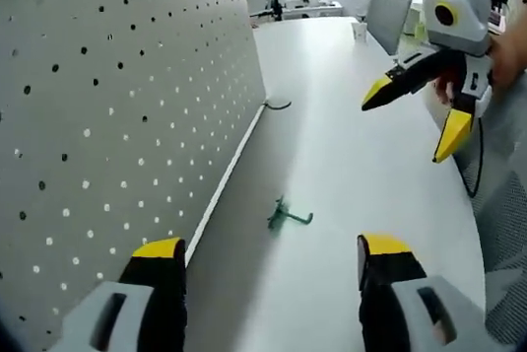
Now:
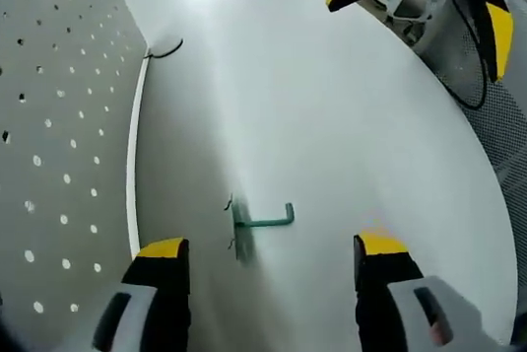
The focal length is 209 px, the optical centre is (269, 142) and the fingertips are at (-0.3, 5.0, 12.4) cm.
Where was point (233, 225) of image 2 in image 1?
[275, 210]
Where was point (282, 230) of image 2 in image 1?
[301, 224]
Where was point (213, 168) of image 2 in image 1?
[279, 178]
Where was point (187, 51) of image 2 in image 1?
[293, 111]
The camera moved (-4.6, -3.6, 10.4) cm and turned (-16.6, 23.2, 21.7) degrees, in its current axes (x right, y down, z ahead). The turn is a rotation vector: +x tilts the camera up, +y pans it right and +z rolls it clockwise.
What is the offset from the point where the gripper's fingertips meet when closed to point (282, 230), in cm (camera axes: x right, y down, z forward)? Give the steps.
Match in image 1: (301, 224)
Lens distortion: small
Without the rotation = (301, 224) rotated by (16.6, -23.2, -21.7) degrees = (233, 160)
Disparity in y = 160 - 230 = -70 px
Pixels from centre = 160 - 142 = 18 px
Depth = (focal length × move down - pixels from centre × move ahead) / disparity = (209 × (-3.6) - 18 × 10.4) / (-70) = (-752.4 - 187.2) / (-70) = -939.6 / (-70) = 13.4 cm
Right of the camera ≈ 0.9 cm
Down from the camera ≈ 6.0 cm
From the fingertips = (right, down, depth) - fingertips = (0.9, 6.0, 13.4) - (-0.3, 5.0, 12.4) = (1.2, 1.0, 1.0) cm
Between the fingers? maybe
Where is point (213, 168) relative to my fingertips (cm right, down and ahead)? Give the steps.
Match in image 1: (279, 178)
Lens distortion: small
Without the rotation = (279, 178) rotated by (16.6, -23.2, -21.7) degrees = (195, 128)
Disparity in y = 128 - 168 = -40 px
Pixels from centre = 128 - 142 = -14 px
Depth = (focal length × move down - pixels from centre × move ahead) / disparity = (209 × (-3.6) - (-14) × 10.4) / (-40) = (-752.4 - (-145.6)) / (-40) = -606.8 / (-40) = 15.2 cm
Right of the camera = (x - centre x) × depth / focal length = (213 - 269) × 15.2 / 209 = -4.1 cm
Down from the camera = (y - centre y) × depth / focal length = (168 - 142) × 15.2 / 209 = 1.9 cm
From the fingertips = (right, down, depth) - fingertips = (-4.1, 1.9, 15.2) - (-0.3, 5.0, 12.4) = (-3.8, -3.1, 2.8) cm
Between the fingers? no
